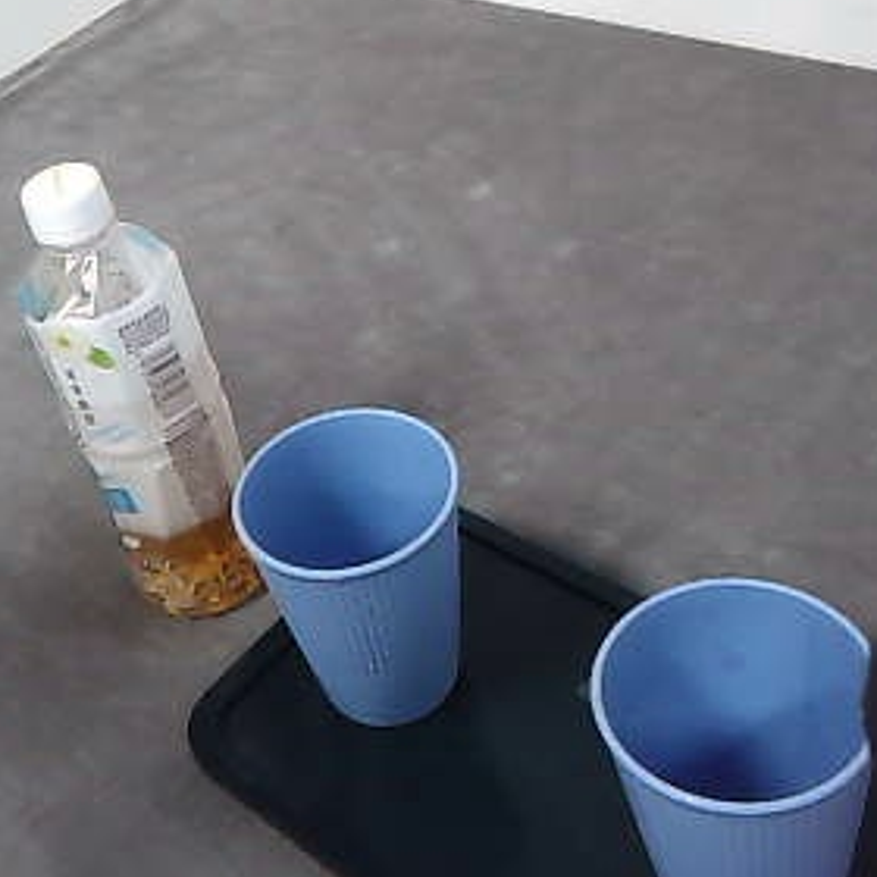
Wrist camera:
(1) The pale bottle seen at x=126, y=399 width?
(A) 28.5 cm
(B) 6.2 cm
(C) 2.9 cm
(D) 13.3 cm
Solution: B
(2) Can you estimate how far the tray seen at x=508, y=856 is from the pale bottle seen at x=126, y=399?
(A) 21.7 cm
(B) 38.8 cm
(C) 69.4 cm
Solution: A
